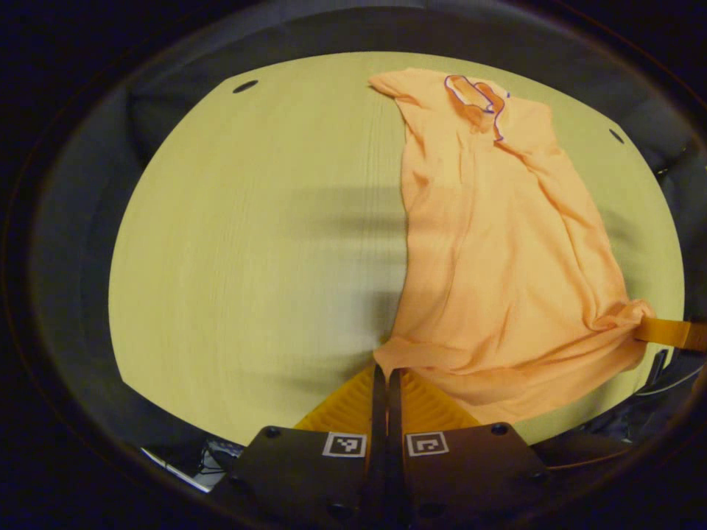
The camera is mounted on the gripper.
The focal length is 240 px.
[request] Is the spot at (494, 371) nearer the camera than the spot at (276, 194) is?
[reply] Yes
[request] Quick one: depth of the orange shirt at (496, 243)? Answer in m.
[reply] 0.179m
[request] Along the viewing direction, how far away is the pale table at (245, 243)? Answer in m.
[reply] 0.213m
[request] In terms of depth, which comes first from the camera: the spot at (403, 344) or the spot at (217, 212)?
[reply] The spot at (403, 344)
[request] I need to know: is the spot at (521, 335) over 0.08m from the camera?
[reply] Yes
[request] the spot at (290, 347) further than 0.3m from cam
[reply] No
